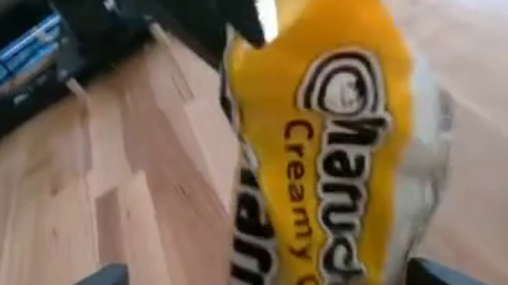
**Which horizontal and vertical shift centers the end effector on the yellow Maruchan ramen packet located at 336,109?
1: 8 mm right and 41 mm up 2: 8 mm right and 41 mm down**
1: 8 mm right and 41 mm up

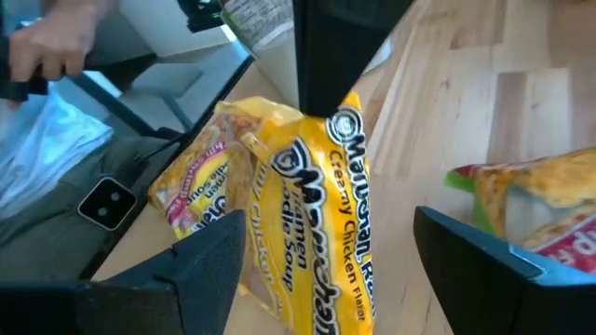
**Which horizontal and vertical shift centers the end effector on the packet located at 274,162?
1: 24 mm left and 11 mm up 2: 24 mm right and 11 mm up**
1: 24 mm left and 11 mm up

